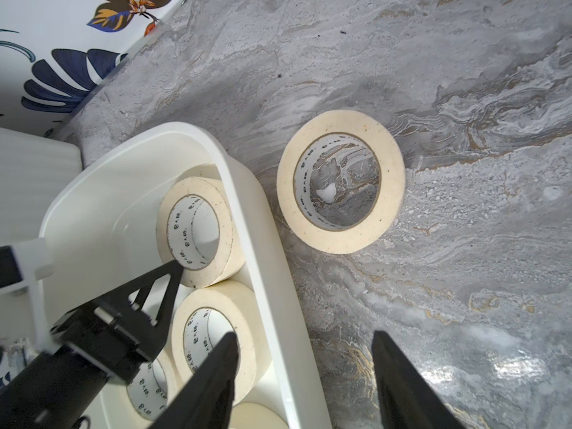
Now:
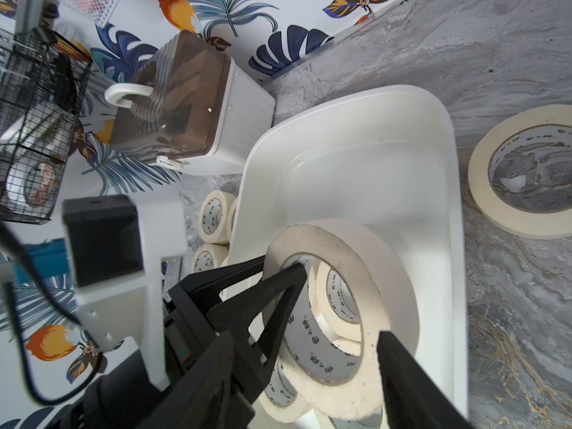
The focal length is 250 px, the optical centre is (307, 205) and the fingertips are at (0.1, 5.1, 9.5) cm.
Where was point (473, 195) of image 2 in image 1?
[289, 224]
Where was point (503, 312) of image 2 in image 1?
[352, 328]
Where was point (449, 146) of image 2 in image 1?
[230, 191]
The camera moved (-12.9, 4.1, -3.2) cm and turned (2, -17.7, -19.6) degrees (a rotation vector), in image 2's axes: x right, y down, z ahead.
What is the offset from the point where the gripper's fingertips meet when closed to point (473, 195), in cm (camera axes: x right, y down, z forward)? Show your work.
Same point in image 1: (289, 224)
Lens distortion: small
Corrected for the turn = (289, 224) rotated by (-2, 17.7, 19.6) degrees = (359, 239)
Shift in x = 359 − 473 = -114 px
Pixels from centre = 359 − 307 = 52 px
Depth = (focal length × move right − pixels from centre × move ahead) ÷ shift = (250 × (-12.9) − 52 × (-3.2)) ÷ (-114) = (-3225 − (-166.4)) ÷ (-114) = -3058.6 ÷ (-114) = 26.8 cm
Right of the camera = (x − centre x) × depth ÷ focal length = (473 − 307) × 26.8 ÷ 250 = 17.8 cm
Down from the camera = (y − centre y) × depth ÷ focal length = (195 − 205) × 26.8 ÷ 250 = -1.1 cm
From the fingertips = (right, down, depth) − fingertips = (17.8, -1.1, 26.8) − (0.1, 5.1, 9.5) = (17.7, -6.2, 17.3) cm
Between the fingers? no
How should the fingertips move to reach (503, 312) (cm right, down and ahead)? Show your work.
Same point in image 1: (352, 328)
Lens distortion: small
Corrected for the turn = (352, 328) rotated by (-2, 17.7, 19.6) degrees = (387, 372)
Shift in x = 387 − 503 = -116 px
Pixels from centre = 387 − 307 = 80 px
Depth = (focal length × move right − pixels from centre × move ahead) ÷ shift = (250 × (-12.9) − 80 × (-3.2)) ÷ (-116) = (-3225 − (-256)) ÷ (-116) = -2969 ÷ (-116) = 25.6 cm
Right of the camera ≈ 20.2 cm
Down from the camera ≈ 10.2 cm
From the fingertips = (right, down, depth) − fingertips = (20.2, 10.2, 25.6) − (0.1, 5.1, 9.5) = (20.1, 5.1, 16.1) cm
Between the fingers? no
